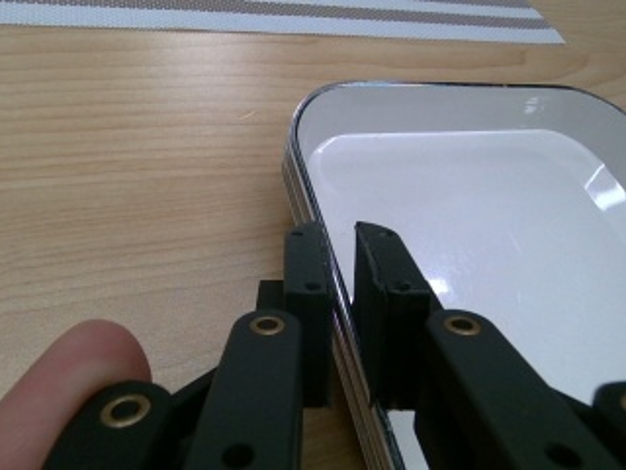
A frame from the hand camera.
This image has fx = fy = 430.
How far from the camera would you say the surface at x=6, y=126 is? A rough figure will do.
Answer:
138 mm
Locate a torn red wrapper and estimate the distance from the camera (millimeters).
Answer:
Not found
How long would a straight line from the tray at x=491, y=196 to the surface at x=445, y=396 be? A rough figure will do.
Answer:
124 mm
